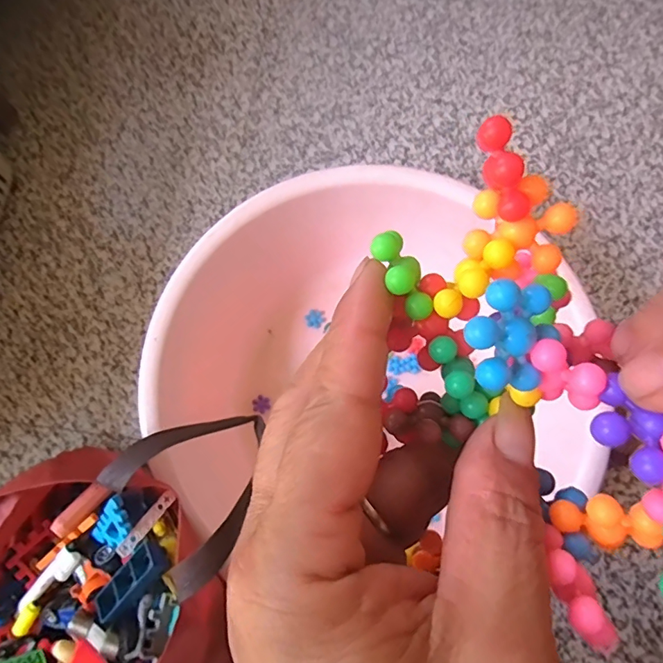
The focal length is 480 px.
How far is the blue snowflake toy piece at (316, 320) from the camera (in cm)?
68.9
